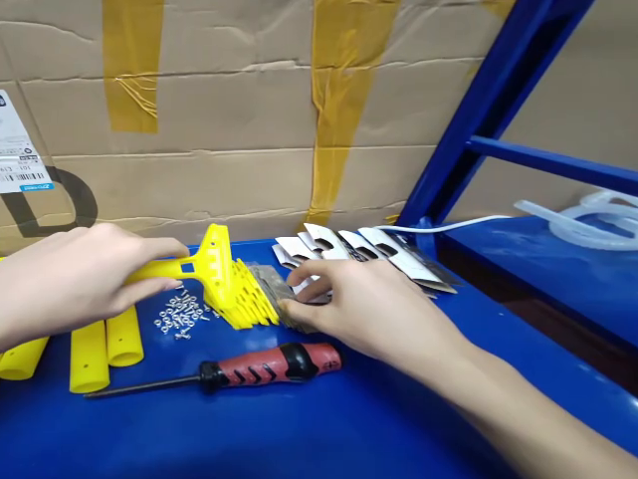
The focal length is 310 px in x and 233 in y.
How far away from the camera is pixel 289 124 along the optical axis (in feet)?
1.07

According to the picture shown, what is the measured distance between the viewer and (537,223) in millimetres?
621

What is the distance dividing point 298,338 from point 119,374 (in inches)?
6.37

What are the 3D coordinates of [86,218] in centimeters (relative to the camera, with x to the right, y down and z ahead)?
(-26.2, -2.8, 30.2)

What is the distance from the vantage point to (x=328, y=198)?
0.44m

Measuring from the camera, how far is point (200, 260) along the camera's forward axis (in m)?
0.26

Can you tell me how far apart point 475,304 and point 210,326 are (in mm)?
272

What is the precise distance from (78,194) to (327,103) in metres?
0.29

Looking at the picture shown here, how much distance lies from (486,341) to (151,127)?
0.41 metres

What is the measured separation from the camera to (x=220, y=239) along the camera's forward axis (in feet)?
0.92

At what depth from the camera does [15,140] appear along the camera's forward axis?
20.4 cm

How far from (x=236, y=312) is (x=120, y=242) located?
0.17 m

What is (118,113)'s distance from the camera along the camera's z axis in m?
0.23

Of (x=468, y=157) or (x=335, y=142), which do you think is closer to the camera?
(x=335, y=142)

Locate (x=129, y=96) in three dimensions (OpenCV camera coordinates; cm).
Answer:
(-15.6, -16.5, 22.4)

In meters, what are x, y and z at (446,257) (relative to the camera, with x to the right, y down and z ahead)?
(0.160, 0.028, 0.540)

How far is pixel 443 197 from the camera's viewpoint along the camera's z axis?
1.620 ft

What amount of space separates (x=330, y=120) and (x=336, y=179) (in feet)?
0.33

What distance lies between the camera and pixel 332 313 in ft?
0.87
